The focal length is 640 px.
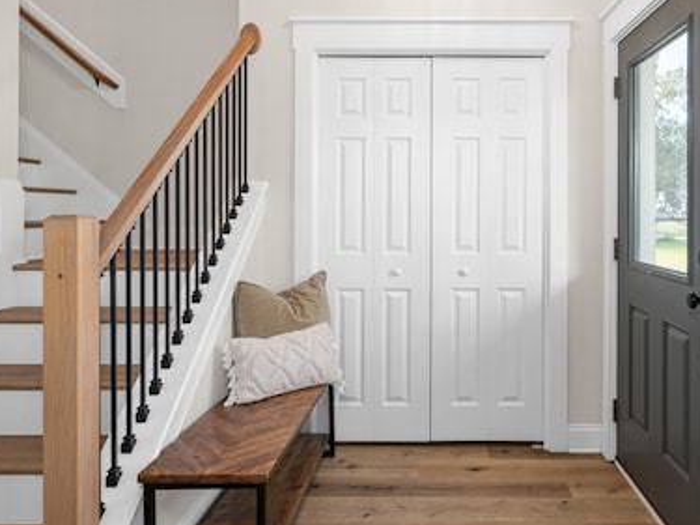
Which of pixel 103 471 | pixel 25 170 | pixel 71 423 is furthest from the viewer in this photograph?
pixel 25 170

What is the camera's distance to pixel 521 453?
3.28 m

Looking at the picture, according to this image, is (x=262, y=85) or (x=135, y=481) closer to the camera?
(x=135, y=481)

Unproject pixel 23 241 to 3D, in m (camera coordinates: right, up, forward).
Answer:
(-1.45, 0.10, 3.11)

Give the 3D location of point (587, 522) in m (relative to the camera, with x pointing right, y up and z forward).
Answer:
(0.97, -1.05, 2.54)

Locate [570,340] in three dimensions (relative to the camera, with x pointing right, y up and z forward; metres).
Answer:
(1.17, -0.42, 3.28)

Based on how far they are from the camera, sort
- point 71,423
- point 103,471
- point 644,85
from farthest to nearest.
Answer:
point 644,85 → point 103,471 → point 71,423

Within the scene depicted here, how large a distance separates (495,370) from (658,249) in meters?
1.16

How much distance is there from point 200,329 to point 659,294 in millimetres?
1855

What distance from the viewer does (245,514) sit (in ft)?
8.42

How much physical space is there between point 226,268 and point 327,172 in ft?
2.76

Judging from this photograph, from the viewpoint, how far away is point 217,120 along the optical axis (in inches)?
115

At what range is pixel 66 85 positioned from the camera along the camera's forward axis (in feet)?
13.2

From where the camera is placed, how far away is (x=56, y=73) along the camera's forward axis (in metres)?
4.03

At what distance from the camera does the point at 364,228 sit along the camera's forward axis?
3.42 m

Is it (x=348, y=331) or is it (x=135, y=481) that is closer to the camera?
(x=135, y=481)

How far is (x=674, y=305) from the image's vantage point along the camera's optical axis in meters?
2.33

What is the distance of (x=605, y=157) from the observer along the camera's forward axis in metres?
3.11

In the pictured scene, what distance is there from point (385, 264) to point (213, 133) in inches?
44.0

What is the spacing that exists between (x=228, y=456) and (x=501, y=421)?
1752 mm

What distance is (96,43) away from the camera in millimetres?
4048

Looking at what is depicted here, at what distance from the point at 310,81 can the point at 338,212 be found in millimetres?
698

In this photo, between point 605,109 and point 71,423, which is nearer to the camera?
point 71,423
